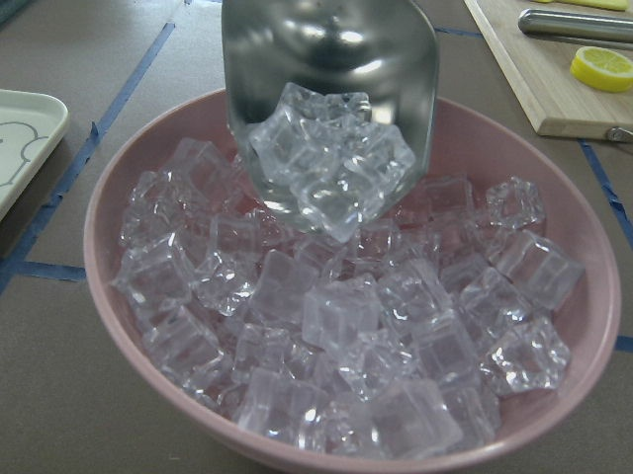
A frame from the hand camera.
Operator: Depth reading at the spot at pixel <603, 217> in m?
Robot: approx. 0.339 meters
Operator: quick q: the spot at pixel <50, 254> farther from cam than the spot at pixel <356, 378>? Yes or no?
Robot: yes
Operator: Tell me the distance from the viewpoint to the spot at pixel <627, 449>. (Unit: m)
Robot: approx. 0.225 meters
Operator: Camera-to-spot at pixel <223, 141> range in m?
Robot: approx. 0.235 meters
